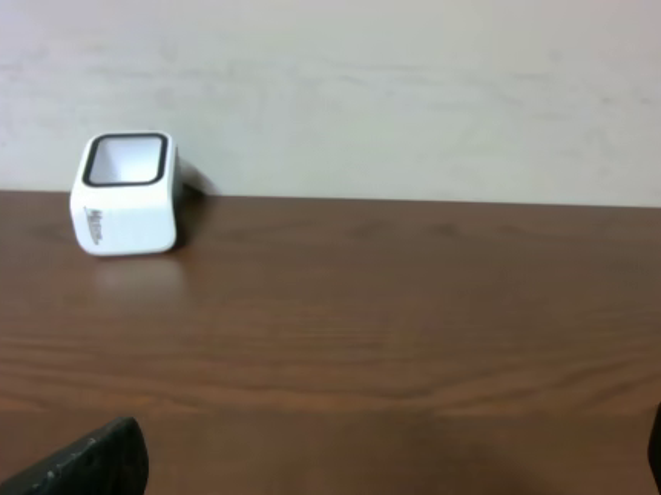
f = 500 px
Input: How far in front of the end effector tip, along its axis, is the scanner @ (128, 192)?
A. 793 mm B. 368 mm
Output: B
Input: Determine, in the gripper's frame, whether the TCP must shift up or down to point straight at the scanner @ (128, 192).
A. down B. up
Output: A
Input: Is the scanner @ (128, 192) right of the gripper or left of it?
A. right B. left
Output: B
